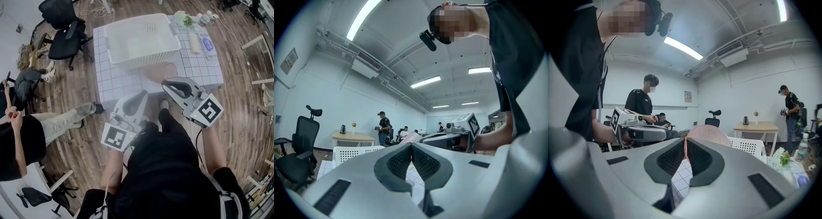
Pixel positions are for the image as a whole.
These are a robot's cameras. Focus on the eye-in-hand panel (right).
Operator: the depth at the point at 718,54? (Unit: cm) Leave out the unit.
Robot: 163.6
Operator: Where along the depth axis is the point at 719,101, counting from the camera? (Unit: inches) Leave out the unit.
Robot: 104.4
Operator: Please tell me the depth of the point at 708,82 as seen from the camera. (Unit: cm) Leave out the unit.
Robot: 307.1
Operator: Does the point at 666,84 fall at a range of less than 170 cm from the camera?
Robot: Nope.
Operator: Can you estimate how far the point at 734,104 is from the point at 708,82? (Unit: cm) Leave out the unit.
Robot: 165.8
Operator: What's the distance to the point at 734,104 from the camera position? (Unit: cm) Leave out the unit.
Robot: 211.9
